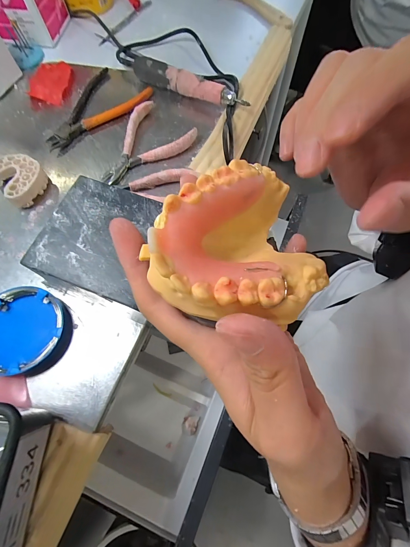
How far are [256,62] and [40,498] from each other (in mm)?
521

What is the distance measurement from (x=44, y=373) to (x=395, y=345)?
31.2 centimetres

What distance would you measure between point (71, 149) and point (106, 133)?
0.050 m

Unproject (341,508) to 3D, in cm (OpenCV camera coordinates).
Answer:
(7.6, 13.0, 15.0)

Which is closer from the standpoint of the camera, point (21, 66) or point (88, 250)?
point (88, 250)

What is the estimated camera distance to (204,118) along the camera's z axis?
14.32 inches

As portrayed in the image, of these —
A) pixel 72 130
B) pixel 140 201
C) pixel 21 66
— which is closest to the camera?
pixel 140 201

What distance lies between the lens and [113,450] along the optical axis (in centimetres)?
35.0

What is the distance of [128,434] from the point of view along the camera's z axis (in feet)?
1.217

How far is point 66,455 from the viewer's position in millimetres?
214

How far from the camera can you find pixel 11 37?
389 mm

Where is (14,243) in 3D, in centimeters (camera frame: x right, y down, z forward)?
(-20.3, -3.2, 28.8)

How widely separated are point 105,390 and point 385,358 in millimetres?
254

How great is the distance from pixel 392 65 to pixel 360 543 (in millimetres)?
235

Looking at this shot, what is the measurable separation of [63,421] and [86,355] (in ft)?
0.177

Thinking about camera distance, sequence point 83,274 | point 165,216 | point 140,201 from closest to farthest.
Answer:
point 165,216
point 83,274
point 140,201

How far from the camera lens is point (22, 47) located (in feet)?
1.272

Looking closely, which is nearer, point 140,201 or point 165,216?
point 165,216

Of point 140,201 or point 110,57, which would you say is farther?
point 110,57

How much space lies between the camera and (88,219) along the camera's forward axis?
20.2 cm

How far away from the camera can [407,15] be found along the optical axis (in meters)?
0.736

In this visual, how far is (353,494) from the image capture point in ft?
0.510

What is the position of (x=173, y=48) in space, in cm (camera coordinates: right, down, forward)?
(-4.7, -33.4, 40.1)
